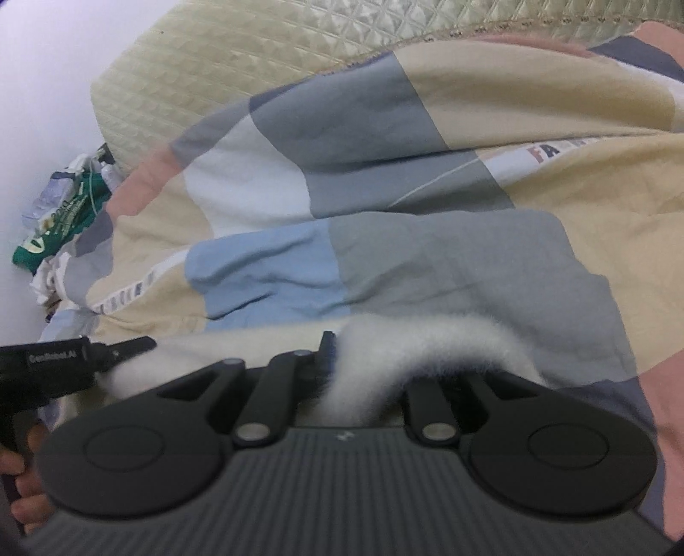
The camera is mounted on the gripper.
Which one is closer to the lens, point (x=410, y=374) or point (x=453, y=223), in this image?
Options: point (x=453, y=223) | point (x=410, y=374)
-> point (x=410, y=374)
What's the z-distance of point (x=249, y=116) from the camera?
Options: 13.9 inches | 6.5 inches
-> 13.9 inches
please estimate depth for point (x=522, y=279)
Options: 23.0 inches | 12.3 inches | 3.5 inches | 6.6 inches
-> 6.6 inches
Depth of point (x=522, y=205) from the viewer?
Options: 8.8 inches | 13.1 inches
-> 8.8 inches
Which has the larger distance to the camera, point (x=171, y=27) or point (x=545, y=270)?
Options: point (x=545, y=270) | point (x=171, y=27)
-> point (x=171, y=27)
Checking: how far is point (x=249, y=116) from point (x=545, y=270)?
Options: 29.2 inches | 14.1 inches
-> 14.1 inches
Taking depth into account, what's the distance between point (x=171, y=27) and point (x=522, y=279)?
Options: 27.4 inches | 38.4 inches
-> 38.4 inches
Let me check the distance from point (x=453, y=223) to point (x=522, y=205).
Options: 0.6 inches | 1.6 inches | 2.6 inches | 1.0 inches
-> 2.6 inches
